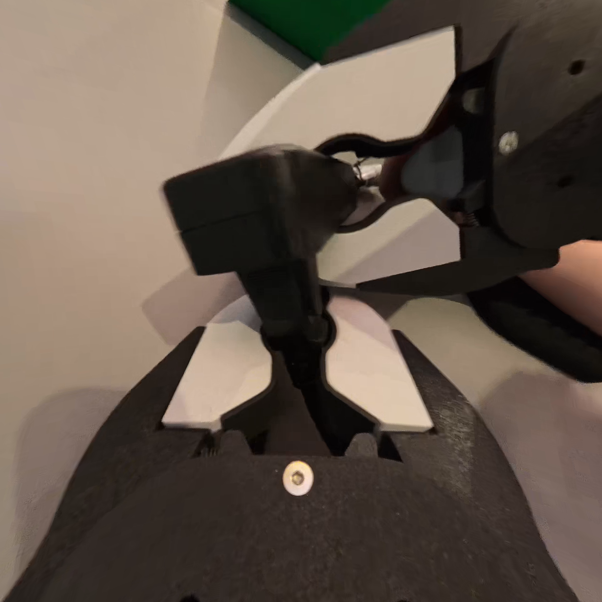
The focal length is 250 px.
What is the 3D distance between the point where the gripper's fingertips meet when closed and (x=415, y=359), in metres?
0.078

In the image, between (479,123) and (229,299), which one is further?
(229,299)

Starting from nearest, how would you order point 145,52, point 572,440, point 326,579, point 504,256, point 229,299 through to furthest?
point 326,579, point 504,256, point 229,299, point 145,52, point 572,440

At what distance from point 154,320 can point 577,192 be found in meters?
0.179

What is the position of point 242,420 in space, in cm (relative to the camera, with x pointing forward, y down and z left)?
(6.7, 3.2, 1.5)

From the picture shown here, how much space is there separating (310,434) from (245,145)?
141 millimetres

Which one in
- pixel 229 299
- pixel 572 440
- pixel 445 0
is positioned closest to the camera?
pixel 445 0

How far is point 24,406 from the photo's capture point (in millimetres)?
104

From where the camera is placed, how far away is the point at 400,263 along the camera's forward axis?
101mm

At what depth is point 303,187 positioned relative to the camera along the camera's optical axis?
2.50 inches

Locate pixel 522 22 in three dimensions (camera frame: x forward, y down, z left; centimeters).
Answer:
(7.1, -7.8, -6.2)

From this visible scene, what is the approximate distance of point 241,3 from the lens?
0.224 m

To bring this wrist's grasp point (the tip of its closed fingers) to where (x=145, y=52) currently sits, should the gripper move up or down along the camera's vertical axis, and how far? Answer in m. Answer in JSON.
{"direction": "up", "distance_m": 0.168}

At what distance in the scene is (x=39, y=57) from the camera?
152 mm

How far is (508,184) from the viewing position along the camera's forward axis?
8.4 centimetres

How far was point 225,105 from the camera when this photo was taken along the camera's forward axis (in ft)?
0.620

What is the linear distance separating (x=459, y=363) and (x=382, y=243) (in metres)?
0.146

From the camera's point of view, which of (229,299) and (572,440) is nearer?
(229,299)

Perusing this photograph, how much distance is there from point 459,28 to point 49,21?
245 millimetres

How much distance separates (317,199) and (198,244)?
36mm

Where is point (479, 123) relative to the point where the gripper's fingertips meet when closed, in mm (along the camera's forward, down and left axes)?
(-59, -52, -61)

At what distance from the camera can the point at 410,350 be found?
0.085 meters

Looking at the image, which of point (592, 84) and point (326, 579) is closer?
point (326, 579)

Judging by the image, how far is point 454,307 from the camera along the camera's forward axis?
207 millimetres

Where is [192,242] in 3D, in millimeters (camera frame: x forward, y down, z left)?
(64, -15, 28)

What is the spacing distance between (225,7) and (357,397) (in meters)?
0.332

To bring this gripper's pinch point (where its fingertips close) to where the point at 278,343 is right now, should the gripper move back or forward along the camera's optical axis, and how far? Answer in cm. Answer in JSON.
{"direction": "back", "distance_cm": 5.0}
